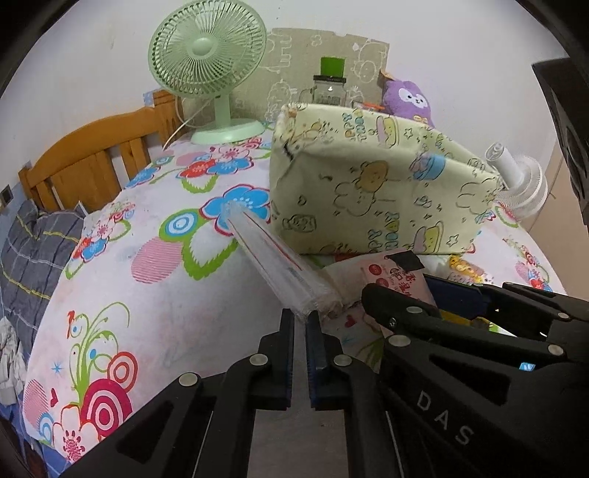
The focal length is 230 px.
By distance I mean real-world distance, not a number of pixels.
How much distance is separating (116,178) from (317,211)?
79.7 centimetres

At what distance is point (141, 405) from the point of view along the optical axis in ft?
0.310

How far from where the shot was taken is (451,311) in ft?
0.364

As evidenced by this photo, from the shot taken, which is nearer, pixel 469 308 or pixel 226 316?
pixel 469 308

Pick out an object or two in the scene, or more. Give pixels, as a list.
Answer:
- clear plastic tissue pack (274, 261)
- wooden chair (92, 162)

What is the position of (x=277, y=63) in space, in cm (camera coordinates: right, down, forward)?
(-5.0, -49.5, 41.9)

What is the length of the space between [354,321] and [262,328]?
62mm

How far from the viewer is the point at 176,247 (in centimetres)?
19.2

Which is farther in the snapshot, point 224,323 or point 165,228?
point 165,228

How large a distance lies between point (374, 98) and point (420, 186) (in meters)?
0.553

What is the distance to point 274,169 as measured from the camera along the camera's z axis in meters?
0.131

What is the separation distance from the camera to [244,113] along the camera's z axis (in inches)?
20.26

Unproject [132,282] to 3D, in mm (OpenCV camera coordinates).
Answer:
(-145, 23, 161)

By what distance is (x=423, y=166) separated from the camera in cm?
12.3

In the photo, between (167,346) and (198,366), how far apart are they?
27 mm

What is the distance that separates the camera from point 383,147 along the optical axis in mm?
117

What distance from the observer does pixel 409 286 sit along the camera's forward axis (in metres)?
0.127
